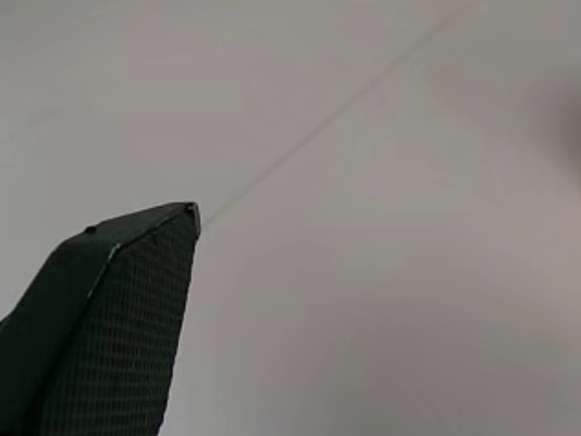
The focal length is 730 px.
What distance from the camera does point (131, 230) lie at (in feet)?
0.282

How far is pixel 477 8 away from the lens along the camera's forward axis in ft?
1.427

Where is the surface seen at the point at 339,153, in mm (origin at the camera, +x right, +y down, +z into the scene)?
(26, -34, 384)

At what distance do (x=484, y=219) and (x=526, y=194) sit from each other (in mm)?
25

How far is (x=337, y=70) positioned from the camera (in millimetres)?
428

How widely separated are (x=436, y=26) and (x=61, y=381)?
15.92 inches

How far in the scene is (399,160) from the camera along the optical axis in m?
0.371

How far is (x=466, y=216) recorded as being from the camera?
0.338m

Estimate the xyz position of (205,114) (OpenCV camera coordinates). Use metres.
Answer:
(-0.050, -0.061, 0.431)

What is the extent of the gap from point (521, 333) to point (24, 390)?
0.856 ft

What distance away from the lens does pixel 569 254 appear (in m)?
0.310

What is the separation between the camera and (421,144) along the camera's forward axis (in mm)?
375

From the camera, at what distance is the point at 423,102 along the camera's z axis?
0.395 metres

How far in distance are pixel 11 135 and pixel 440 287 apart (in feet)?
0.951

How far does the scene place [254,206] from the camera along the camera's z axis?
1.230 feet

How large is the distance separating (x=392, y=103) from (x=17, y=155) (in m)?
0.226

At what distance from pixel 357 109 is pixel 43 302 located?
1.126 feet

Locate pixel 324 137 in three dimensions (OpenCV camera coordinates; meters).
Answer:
(0.019, -0.044, 0.395)
